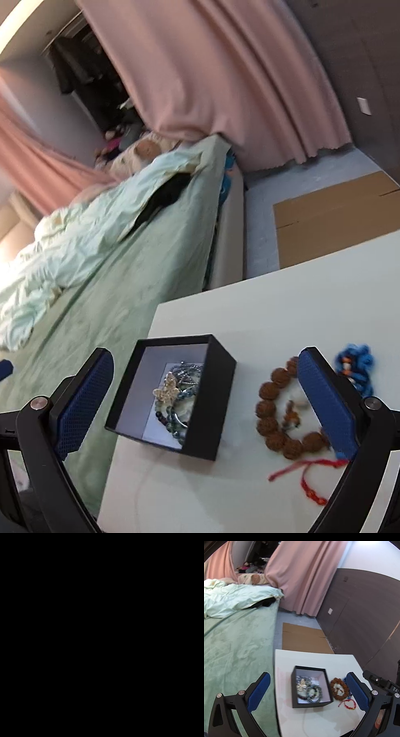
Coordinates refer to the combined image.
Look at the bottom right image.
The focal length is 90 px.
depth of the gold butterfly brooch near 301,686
Roughly 0.267 m from the viewpoint.
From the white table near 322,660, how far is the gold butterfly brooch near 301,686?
0.178 m or so.
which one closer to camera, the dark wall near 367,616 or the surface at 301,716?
The surface at 301,716, I think.
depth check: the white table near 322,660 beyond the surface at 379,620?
Nope.
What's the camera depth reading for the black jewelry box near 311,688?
That's 0.270 m.
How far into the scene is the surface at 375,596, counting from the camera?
About 0.650 m from the camera.
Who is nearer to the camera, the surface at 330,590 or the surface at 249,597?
The surface at 249,597 is closer to the camera.
